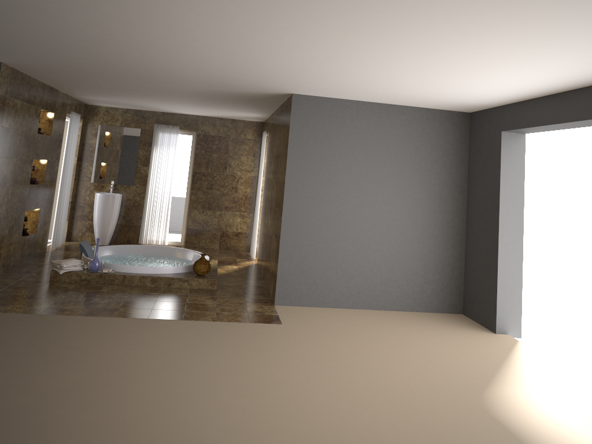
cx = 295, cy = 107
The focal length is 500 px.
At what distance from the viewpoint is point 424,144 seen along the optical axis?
6.32 meters

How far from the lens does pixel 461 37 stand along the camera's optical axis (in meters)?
3.30

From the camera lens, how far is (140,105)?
8.81 m

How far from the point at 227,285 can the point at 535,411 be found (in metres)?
4.02

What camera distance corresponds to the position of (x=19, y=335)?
418 cm

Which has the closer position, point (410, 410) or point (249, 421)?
point (249, 421)

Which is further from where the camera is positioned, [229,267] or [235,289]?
[229,267]

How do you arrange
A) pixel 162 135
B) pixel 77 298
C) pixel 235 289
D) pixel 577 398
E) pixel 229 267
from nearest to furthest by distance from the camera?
pixel 577 398 → pixel 77 298 → pixel 235 289 → pixel 229 267 → pixel 162 135

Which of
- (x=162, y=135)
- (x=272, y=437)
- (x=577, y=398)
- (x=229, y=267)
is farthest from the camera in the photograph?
(x=162, y=135)

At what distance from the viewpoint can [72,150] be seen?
8.57 m

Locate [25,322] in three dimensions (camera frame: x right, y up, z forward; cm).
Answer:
(-243, -194, 449)

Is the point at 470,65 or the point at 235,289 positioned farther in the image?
the point at 235,289

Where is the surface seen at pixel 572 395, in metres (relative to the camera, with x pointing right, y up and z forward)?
(2.15, -2.24, 3.89)

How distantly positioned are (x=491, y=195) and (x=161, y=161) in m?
6.06

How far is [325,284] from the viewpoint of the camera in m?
5.91

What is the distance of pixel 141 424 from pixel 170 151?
269 inches

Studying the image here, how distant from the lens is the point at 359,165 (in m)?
6.15

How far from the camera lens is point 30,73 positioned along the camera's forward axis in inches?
249

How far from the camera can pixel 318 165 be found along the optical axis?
6.07 metres

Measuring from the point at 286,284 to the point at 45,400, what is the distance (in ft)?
10.2

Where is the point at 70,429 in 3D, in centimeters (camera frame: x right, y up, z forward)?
(-126, -181, 280)

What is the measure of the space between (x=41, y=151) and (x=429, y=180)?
17.8 ft

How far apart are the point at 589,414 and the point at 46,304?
4.88 meters
